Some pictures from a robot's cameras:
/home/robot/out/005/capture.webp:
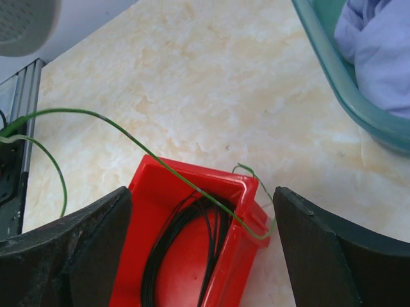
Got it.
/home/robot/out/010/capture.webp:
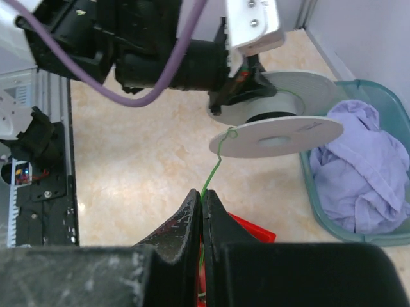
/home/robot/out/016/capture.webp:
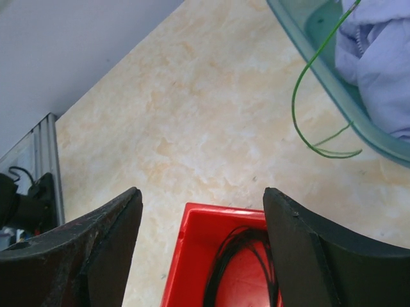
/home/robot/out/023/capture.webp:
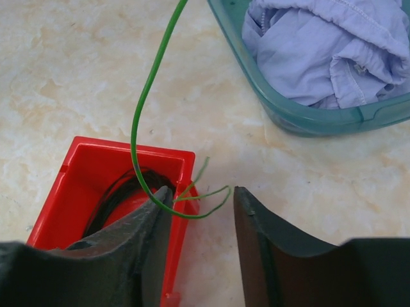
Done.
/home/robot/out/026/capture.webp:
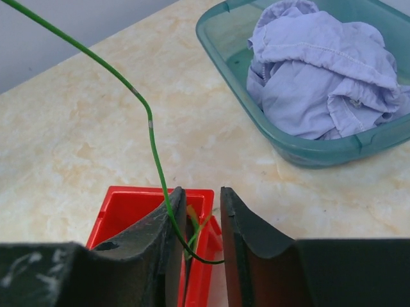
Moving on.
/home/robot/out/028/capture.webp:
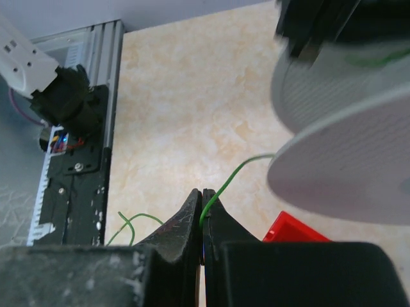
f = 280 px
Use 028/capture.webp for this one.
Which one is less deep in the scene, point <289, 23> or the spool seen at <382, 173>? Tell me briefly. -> Point <289, 23> is in front.
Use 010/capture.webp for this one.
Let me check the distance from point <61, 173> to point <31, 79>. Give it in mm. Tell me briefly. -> About 322 millimetres.
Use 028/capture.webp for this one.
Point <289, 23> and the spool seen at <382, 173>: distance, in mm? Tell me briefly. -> Somewhere around 87 millimetres.
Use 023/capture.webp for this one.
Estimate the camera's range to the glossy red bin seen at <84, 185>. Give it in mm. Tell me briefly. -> About 273 millimetres.
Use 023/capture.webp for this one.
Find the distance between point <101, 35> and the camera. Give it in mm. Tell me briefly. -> It's roughly 444 millimetres from the lens.
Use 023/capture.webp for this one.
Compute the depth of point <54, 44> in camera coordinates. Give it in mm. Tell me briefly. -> I'd say 446 millimetres.
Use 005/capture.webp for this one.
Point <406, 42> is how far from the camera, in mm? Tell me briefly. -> Depth: 228 millimetres.
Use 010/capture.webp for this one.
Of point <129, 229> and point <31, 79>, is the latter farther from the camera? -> Yes
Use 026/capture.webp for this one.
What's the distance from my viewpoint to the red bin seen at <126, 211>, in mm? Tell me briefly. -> Maybe 309 millimetres.
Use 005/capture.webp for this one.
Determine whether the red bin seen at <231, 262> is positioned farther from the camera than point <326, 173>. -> No
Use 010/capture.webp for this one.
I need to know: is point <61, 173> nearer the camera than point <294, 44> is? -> Yes
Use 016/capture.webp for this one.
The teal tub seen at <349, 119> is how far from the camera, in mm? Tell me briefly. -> The teal tub seen at <349, 119> sits about 239 millimetres away.
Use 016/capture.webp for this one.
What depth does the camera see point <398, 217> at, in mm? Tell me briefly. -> Looks like 258 millimetres.
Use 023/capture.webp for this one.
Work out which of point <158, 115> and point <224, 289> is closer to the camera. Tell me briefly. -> It looks like point <224, 289> is nearer.
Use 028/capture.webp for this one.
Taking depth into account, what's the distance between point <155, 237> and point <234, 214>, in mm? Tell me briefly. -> About 346 millimetres, straight-line.
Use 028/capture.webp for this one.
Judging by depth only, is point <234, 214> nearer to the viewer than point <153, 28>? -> Yes
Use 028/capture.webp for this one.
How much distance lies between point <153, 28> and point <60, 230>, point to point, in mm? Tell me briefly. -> That's roughly 477 millimetres.
